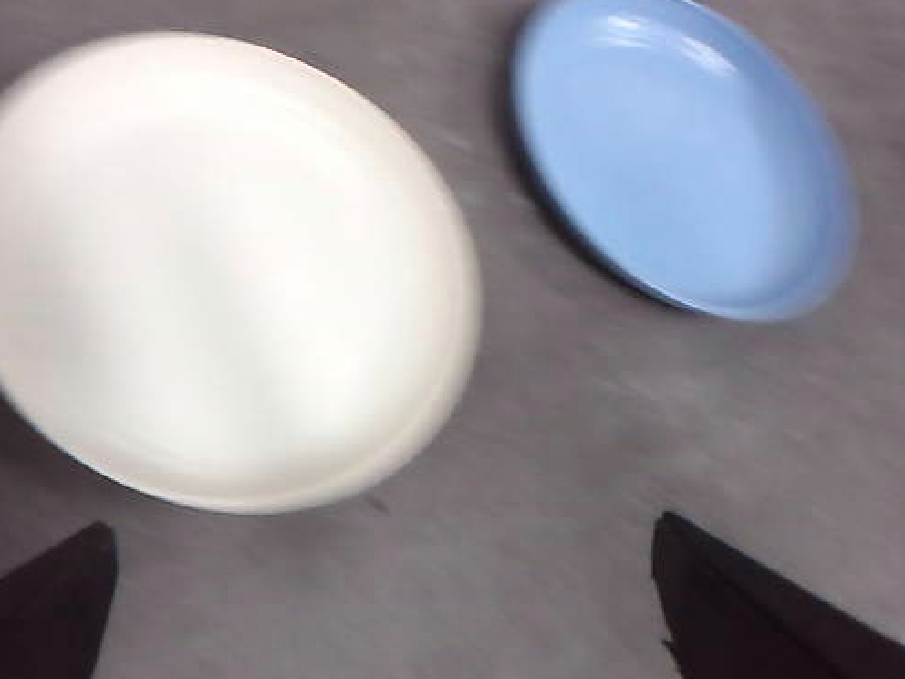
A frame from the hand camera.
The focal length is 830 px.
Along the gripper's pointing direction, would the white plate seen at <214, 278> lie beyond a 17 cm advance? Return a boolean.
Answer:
true
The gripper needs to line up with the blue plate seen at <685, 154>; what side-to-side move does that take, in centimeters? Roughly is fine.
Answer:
That's 17 cm to the right.
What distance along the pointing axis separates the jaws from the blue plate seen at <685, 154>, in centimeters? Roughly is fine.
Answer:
37 cm from the fingertips.
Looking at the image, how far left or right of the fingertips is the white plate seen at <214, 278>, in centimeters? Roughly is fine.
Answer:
About 7 cm to the left.
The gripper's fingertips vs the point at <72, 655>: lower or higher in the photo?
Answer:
In the photo, the gripper's fingertips appear higher than the point at <72, 655>.
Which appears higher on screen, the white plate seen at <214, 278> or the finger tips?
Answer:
In the image, the white plate seen at <214, 278> appears higher than the finger tips.
